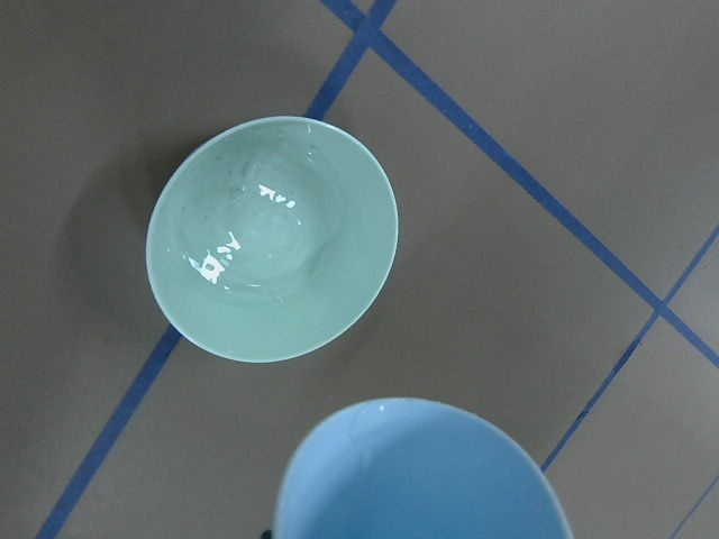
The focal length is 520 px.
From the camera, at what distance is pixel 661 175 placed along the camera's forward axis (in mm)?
408

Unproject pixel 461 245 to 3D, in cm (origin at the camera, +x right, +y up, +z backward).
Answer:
(6.7, 1.5, -34.5)

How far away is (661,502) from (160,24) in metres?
0.711

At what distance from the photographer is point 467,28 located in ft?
0.942

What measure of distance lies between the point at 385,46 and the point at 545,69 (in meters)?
0.113

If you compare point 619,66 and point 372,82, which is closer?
point 372,82

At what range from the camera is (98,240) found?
0.246m

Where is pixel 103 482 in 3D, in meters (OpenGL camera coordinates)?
(-0.146, -0.123, -0.296)

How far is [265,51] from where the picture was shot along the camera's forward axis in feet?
0.807

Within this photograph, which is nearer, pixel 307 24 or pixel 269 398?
pixel 307 24

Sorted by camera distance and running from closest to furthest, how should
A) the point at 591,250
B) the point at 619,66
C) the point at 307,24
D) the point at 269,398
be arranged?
the point at 307,24
the point at 269,398
the point at 619,66
the point at 591,250

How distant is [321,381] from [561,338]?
0.214m

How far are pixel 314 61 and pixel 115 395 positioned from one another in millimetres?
205

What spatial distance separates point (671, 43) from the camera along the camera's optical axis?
14.10 inches

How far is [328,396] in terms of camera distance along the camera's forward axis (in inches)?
13.58

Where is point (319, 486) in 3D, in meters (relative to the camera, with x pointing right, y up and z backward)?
(-0.013, -0.070, -0.165)

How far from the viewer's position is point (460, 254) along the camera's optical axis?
0.347m

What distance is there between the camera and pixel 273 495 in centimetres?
35.9

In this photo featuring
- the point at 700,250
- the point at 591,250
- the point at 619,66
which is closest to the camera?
the point at 619,66

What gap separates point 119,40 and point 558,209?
292mm

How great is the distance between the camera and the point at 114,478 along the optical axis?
298 millimetres

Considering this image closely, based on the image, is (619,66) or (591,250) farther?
(591,250)

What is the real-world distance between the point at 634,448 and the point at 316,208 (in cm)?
46.0
